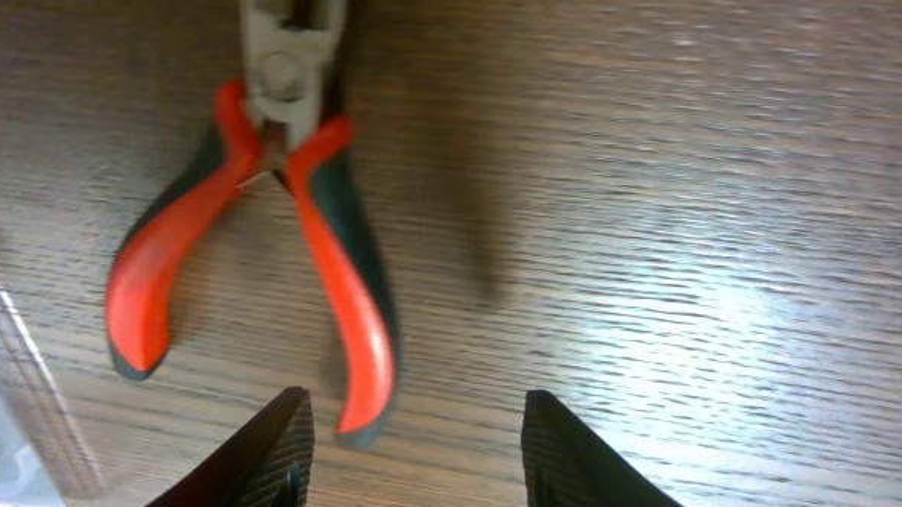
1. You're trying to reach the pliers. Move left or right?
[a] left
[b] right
[a]
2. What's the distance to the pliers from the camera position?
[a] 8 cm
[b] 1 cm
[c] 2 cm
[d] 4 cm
[a]
